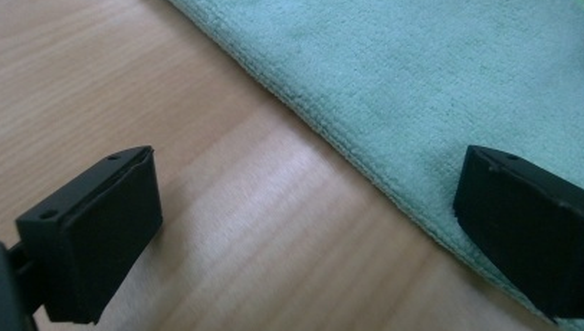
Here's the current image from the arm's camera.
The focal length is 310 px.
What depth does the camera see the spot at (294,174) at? 0.104 metres
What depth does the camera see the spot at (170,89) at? 0.115 metres
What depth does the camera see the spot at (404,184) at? 0.091 metres
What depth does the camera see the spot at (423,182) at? 0.091 metres
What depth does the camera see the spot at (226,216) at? 0.098 metres
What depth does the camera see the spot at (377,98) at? 0.102 metres
